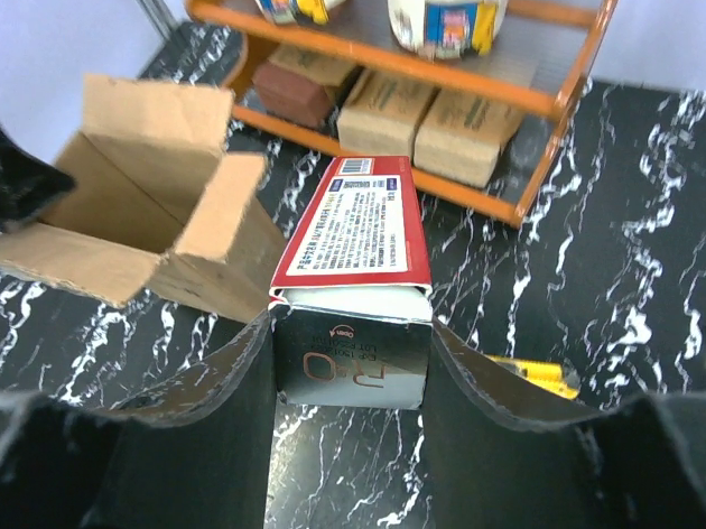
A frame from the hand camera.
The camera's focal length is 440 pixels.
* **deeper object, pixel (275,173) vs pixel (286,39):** pixel (275,173)
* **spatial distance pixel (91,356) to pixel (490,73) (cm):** 58.1
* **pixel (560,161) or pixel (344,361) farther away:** pixel (560,161)
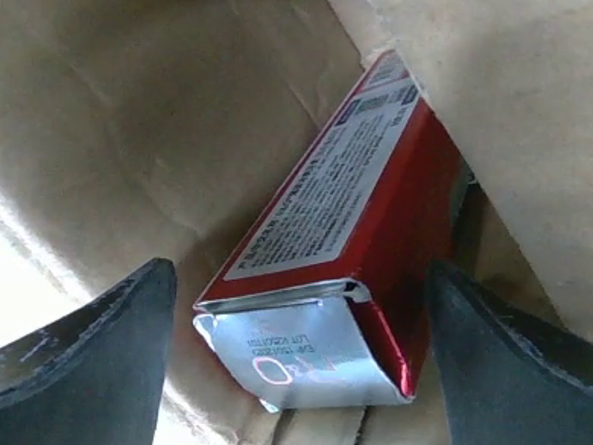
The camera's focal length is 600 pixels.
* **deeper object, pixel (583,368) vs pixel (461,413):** pixel (461,413)
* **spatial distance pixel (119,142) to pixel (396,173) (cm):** 7.7
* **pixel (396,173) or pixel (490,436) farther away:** pixel (396,173)
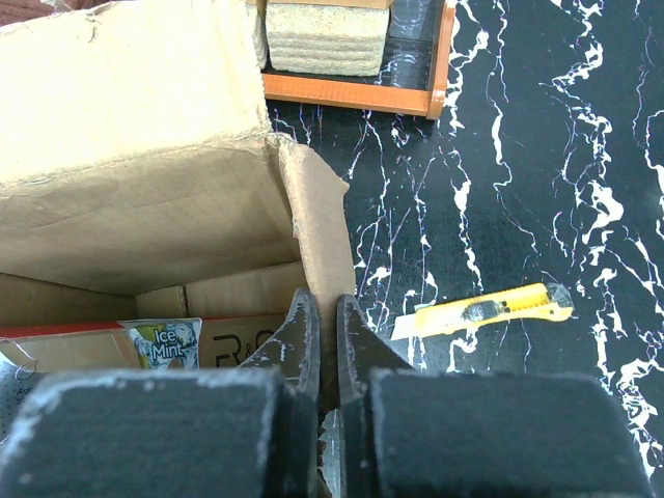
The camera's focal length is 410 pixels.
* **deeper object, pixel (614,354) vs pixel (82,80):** pixel (614,354)
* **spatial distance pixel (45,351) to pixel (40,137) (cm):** 9.7
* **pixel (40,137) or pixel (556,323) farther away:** pixel (556,323)
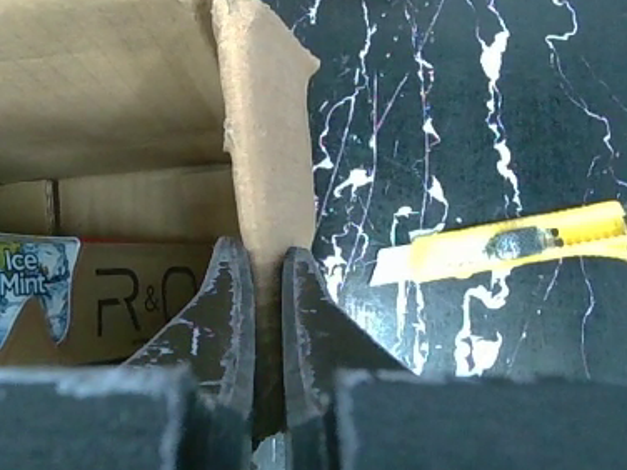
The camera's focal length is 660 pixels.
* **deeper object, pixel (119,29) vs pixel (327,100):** pixel (327,100)
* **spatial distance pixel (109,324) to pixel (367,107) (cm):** 17.6
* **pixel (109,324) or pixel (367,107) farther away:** pixel (367,107)
